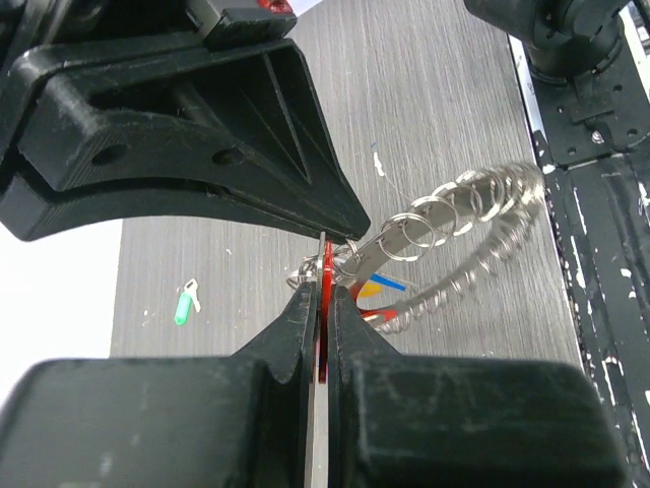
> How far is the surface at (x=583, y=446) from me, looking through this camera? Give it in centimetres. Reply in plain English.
It's 3.0 cm away.
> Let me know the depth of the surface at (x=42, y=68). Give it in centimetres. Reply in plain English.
Roughly 6.9 cm from the viewpoint.
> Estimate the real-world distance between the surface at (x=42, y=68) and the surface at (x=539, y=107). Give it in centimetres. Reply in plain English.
37.6 cm or so.
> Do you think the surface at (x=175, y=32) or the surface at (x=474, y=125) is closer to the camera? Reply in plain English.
The nearer one is the surface at (x=175, y=32).
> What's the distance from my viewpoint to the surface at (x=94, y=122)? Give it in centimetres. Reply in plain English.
I'd estimate 7.2 cm.
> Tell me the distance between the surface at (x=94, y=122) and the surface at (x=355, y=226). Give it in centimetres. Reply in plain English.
My estimate is 10.6 cm.
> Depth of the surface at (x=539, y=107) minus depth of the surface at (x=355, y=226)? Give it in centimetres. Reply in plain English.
The surface at (x=539, y=107) is 18.4 cm farther back.
